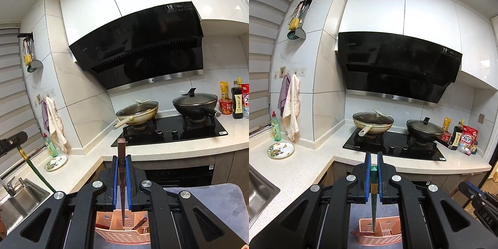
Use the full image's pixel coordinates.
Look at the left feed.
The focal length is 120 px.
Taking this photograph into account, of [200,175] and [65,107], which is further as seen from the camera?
[65,107]

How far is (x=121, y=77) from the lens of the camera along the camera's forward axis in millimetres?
1024

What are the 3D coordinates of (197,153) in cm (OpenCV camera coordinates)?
(36.8, 14.2, 53.8)

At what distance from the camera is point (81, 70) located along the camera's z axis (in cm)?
90.7

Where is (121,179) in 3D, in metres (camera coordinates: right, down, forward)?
(-0.003, 0.056, 0.120)

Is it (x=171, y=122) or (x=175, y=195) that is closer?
(x=175, y=195)

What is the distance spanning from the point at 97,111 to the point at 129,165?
3.217 ft

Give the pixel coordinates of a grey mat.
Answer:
[223,205]

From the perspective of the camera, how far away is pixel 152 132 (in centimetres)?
86.8

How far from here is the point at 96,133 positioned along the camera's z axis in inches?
39.02

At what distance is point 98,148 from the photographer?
88.0 centimetres

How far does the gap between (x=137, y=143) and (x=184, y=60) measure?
708 millimetres

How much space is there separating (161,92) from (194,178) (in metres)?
0.762

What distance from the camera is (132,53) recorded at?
0.792 meters

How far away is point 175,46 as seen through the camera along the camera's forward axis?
0.699 m

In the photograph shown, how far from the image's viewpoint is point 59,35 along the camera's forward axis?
68.3 centimetres

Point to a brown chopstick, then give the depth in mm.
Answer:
(121, 175), 119 mm

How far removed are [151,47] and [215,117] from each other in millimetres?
678

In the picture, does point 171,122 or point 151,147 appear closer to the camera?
point 151,147
